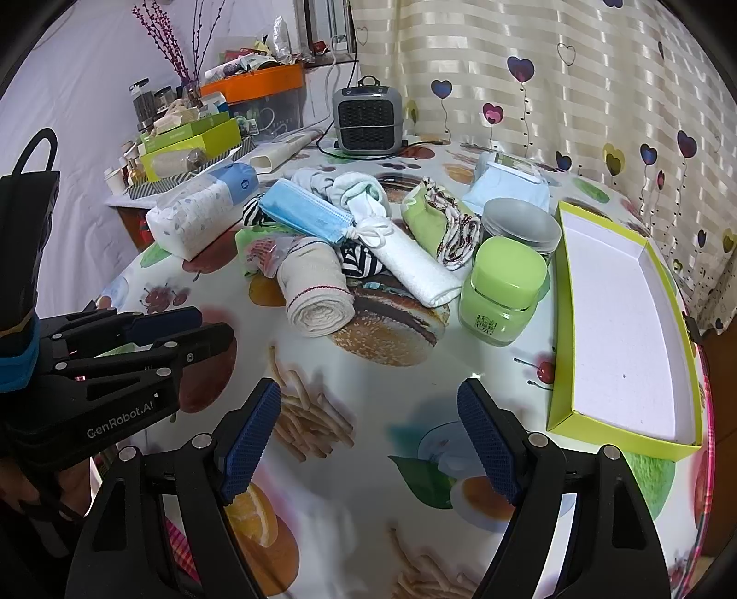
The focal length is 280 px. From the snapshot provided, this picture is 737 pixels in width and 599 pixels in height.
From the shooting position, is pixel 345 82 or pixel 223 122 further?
pixel 345 82

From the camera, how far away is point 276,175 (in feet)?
1.404

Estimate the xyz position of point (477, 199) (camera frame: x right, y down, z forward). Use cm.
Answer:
(11.2, -11.1, 25.6)

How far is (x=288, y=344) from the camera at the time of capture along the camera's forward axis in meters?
0.202

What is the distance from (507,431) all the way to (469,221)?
0.177 metres

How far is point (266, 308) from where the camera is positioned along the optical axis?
22.7 centimetres

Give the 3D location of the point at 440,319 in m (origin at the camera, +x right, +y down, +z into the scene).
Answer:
(0.056, 0.008, 0.210)

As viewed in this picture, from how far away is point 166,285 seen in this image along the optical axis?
10.32 inches

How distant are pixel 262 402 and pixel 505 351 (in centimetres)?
16.6

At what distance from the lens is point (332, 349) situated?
0.648 feet

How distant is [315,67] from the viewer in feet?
1.872

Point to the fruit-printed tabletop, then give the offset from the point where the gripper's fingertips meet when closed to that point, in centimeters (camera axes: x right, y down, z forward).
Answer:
(369,383), offset (0.1, 1.1, 4.9)

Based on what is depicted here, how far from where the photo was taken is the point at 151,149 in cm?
48.4

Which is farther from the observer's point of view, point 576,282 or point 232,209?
point 232,209

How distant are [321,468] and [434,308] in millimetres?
142

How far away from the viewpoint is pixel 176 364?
0.357 ft

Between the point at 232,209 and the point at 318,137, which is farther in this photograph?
the point at 318,137

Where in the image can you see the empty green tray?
(622, 332)

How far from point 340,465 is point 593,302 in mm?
256
